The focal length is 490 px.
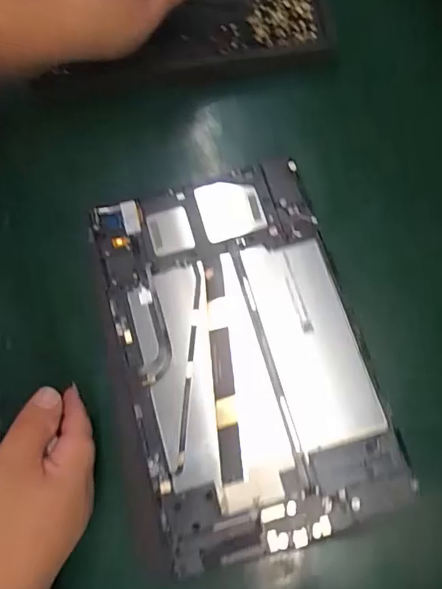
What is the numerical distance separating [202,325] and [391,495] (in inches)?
5.93

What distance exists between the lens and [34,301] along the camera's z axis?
37.0 cm

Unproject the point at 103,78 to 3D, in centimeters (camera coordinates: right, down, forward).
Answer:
(-9.1, -16.7, 38.4)

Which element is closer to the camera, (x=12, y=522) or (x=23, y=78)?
(x=12, y=522)

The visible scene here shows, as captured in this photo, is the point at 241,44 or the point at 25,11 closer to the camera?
the point at 25,11

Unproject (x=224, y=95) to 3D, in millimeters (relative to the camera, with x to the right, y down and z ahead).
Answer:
(3, -165, 409)

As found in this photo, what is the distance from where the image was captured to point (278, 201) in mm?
342

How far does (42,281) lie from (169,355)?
128 millimetres

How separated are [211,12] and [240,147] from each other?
11.0cm

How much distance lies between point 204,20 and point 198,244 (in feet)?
0.655

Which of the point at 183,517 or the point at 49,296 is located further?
the point at 49,296

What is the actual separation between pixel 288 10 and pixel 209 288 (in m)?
0.255

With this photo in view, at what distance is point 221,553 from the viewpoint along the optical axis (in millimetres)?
281

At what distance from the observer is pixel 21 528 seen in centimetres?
25.6

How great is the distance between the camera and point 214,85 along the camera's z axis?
0.403m

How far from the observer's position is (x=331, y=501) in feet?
0.927

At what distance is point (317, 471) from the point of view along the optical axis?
0.943 ft

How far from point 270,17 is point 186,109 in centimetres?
10.2

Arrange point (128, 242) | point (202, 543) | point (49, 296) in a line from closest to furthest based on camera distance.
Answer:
point (202, 543)
point (128, 242)
point (49, 296)

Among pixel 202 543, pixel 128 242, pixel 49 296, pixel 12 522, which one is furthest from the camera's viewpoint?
pixel 49 296

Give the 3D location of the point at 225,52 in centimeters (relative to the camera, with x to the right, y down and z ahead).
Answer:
(0.4, -19.8, 40.4)

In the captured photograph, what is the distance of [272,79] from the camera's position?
0.397 meters

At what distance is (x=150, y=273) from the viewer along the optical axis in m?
0.334
